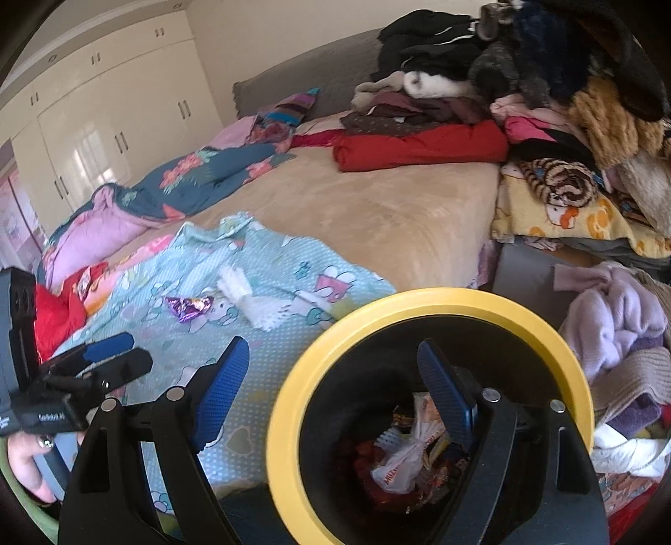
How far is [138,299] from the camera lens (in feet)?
1.393

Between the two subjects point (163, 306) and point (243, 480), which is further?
point (163, 306)

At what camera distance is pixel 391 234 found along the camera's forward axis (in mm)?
407

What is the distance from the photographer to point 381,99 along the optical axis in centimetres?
65.9

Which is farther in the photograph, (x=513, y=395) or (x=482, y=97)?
(x=482, y=97)

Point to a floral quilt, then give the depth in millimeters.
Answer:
(201, 176), 843 millimeters

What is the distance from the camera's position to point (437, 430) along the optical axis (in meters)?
0.288

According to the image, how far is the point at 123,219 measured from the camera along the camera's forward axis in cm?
87.2

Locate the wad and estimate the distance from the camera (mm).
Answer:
[248, 300], 311 mm

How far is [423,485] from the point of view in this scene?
24.2 centimetres

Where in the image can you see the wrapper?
[189, 307]

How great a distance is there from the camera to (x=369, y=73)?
3.481 ft

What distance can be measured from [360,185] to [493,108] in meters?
0.449

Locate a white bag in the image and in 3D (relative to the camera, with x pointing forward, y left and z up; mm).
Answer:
(411, 453), at (268, -103, -235)

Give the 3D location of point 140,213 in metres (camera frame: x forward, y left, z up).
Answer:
(0.855, 0.830, 0.265)

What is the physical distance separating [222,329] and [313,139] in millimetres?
1145

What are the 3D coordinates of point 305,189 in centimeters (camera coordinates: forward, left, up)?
(68.6, 7.9, 23.9)

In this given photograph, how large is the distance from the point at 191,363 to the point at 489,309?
35.7cm

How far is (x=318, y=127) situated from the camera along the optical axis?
1245mm

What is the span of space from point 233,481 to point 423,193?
564mm

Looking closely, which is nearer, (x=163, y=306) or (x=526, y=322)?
(x=526, y=322)
